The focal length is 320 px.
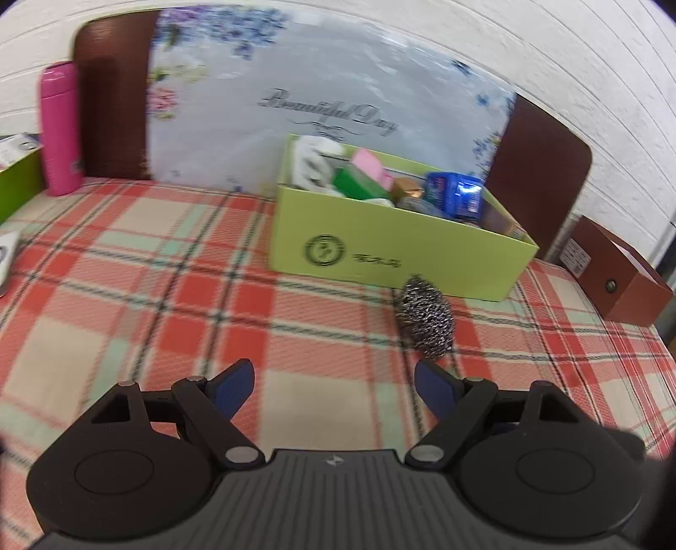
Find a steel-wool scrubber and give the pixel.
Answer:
(425,317)

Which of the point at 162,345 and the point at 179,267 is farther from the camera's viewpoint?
the point at 179,267

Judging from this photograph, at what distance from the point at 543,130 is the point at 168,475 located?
0.538 meters

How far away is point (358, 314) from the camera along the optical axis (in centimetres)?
27.7

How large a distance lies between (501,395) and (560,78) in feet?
1.693

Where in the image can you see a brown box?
(617, 271)

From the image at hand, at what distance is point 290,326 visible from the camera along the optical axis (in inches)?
9.79

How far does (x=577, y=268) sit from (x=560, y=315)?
183 millimetres

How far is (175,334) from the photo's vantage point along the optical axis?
0.214 meters

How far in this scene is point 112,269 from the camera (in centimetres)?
23.8

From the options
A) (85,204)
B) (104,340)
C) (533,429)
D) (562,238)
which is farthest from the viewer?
(562,238)

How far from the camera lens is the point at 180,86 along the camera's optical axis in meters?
0.302

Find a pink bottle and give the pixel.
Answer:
(59, 127)

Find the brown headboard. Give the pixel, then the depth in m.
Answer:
(114, 106), 0.304 m

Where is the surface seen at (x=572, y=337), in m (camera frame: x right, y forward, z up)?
(0.333, 0.341, -0.071)

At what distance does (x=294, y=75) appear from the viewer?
31.2 cm

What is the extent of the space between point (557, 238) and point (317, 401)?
1.835ft

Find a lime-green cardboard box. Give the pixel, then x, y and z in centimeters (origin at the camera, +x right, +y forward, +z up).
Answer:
[380, 250], at (4.2, 27.9, 3.2)

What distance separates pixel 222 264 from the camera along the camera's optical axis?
0.919 feet

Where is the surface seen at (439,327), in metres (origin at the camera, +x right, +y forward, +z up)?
(0.085, 0.241, -0.033)

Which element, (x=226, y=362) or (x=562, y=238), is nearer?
(x=226, y=362)

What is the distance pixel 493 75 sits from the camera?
1.069 ft
